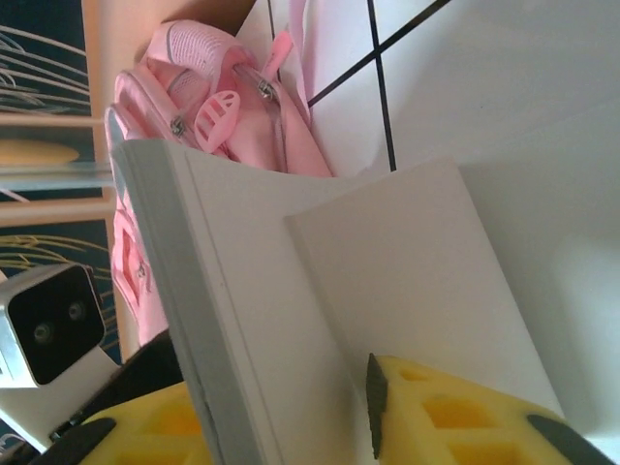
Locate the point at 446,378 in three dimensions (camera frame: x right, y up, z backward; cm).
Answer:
(2.7, -2.8, -7.6)

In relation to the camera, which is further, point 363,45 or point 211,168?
point 363,45

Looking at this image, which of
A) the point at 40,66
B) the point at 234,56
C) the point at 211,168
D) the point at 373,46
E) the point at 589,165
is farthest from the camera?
the point at 40,66

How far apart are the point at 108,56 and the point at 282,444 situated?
0.436 metres

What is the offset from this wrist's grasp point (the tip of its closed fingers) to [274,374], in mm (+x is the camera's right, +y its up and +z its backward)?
(-8, 10, 25)

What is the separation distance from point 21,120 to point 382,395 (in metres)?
0.632

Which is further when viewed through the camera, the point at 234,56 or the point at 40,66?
the point at 40,66

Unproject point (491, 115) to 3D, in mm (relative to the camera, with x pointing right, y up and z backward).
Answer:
(61, 40, -127)

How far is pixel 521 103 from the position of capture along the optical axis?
0.117 meters

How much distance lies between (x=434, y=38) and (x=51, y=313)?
195 millimetres

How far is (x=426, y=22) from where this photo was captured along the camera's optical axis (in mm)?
147

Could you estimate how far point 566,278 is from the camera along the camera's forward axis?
0.365ft

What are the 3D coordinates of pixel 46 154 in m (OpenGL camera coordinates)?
(-0.464, 0.144, -0.666)

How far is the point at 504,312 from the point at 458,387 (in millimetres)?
56

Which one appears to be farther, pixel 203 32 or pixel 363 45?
pixel 203 32

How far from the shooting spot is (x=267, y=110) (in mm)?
244

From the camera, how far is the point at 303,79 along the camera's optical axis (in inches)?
9.07

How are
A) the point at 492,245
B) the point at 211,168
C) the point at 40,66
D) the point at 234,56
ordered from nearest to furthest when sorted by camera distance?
1. the point at 211,168
2. the point at 492,245
3. the point at 234,56
4. the point at 40,66

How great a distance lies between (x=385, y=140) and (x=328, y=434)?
132 mm

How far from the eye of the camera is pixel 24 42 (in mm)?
348

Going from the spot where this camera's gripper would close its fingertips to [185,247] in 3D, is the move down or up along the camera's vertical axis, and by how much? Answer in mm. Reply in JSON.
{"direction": "up", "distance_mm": 33}

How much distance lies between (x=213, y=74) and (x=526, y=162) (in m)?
0.216

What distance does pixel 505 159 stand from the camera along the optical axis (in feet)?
0.405

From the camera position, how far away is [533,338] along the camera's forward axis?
123mm

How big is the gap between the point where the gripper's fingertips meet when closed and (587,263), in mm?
81

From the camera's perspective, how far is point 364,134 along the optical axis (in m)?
0.187

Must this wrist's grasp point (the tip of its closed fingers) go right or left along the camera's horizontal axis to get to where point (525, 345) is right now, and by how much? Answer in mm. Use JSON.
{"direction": "right", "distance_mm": 64}
